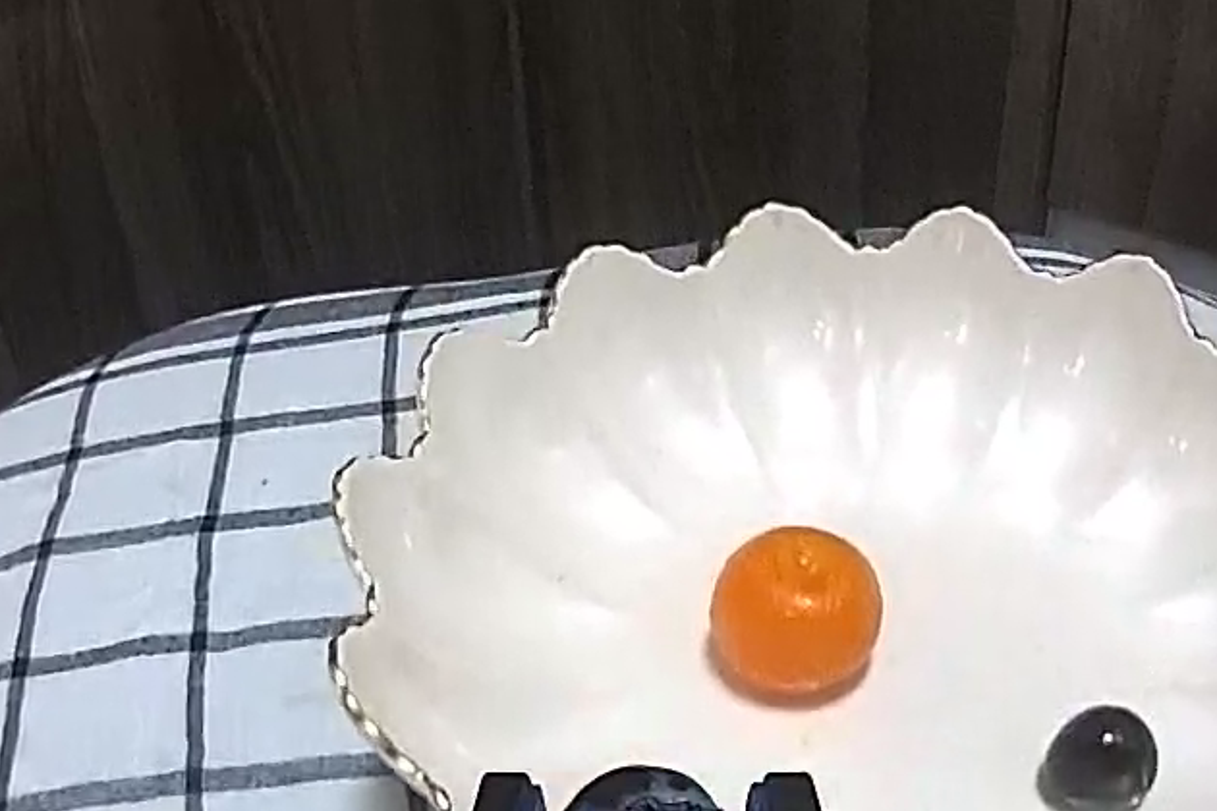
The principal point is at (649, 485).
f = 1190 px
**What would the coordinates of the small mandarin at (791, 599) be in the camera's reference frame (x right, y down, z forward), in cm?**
[3.8, 2.4, 29.9]

